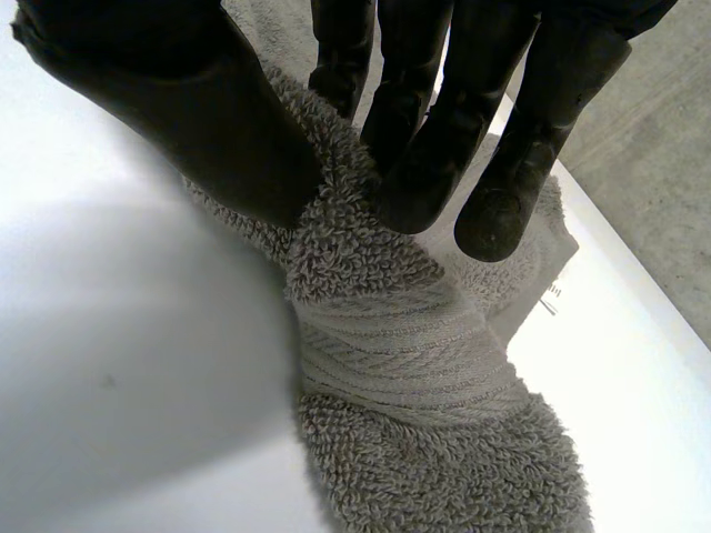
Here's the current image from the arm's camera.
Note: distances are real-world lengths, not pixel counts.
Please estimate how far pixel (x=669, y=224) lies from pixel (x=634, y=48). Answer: 24.6 cm
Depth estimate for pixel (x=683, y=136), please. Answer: 55.5 cm
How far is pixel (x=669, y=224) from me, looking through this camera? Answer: 56.9 cm
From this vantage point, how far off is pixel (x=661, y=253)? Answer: 57.6 cm
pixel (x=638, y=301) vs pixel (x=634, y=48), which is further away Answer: pixel (x=634, y=48)
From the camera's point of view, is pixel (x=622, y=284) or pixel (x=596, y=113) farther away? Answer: pixel (x=596, y=113)
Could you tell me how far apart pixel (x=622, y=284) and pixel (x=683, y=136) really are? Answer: 22.7 cm
